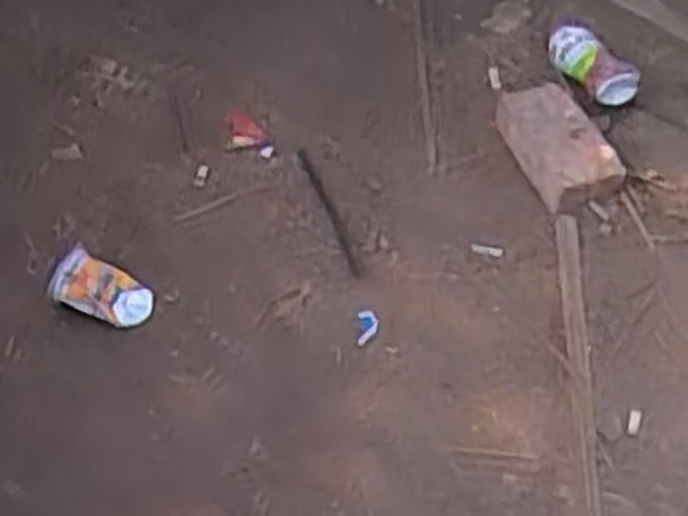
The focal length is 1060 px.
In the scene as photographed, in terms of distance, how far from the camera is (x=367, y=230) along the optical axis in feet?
3.80

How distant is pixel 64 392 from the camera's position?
3.435ft

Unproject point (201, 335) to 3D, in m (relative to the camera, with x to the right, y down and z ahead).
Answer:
(-0.145, 0.079, 1.073)

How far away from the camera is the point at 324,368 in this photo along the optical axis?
105.4 cm

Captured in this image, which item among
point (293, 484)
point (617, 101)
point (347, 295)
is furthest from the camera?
point (617, 101)

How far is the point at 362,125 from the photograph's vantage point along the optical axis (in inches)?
51.08

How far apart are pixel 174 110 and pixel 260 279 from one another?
311mm

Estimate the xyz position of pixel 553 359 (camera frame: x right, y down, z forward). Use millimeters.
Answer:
(201, 97, 1037)

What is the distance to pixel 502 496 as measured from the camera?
95.7 centimetres

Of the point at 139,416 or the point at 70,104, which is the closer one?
the point at 139,416

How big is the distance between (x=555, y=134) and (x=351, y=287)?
0.30m

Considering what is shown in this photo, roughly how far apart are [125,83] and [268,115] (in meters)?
0.20

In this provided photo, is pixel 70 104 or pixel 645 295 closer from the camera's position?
pixel 645 295

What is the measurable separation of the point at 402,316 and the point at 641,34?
0.55 meters

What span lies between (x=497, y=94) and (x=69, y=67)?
1.806ft

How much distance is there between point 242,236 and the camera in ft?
3.81

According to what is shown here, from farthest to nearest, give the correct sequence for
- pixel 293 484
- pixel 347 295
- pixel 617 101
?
pixel 617 101
pixel 347 295
pixel 293 484

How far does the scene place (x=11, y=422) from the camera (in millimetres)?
1024

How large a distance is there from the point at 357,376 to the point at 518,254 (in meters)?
0.22

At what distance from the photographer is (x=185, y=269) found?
115.4 centimetres

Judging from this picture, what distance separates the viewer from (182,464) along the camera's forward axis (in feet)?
3.23

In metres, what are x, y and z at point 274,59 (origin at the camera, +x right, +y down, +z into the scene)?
(-0.091, -0.261, 1.388)

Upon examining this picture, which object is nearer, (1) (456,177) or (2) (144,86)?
(1) (456,177)
